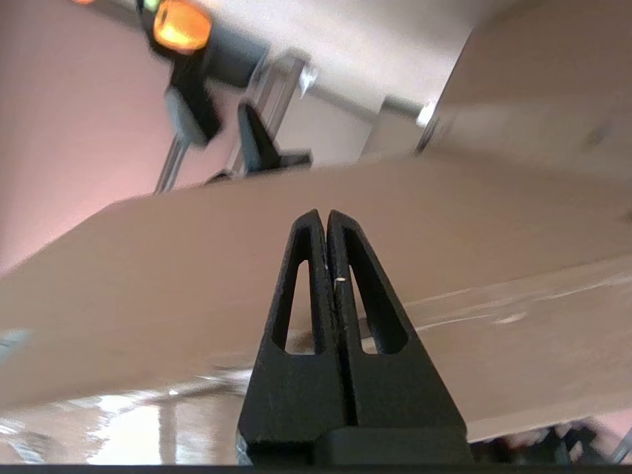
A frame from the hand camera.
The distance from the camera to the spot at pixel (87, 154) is 99.7 cm.
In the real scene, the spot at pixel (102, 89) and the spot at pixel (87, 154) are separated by 16.2 cm, point to point.
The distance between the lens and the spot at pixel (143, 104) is 102.0 cm.
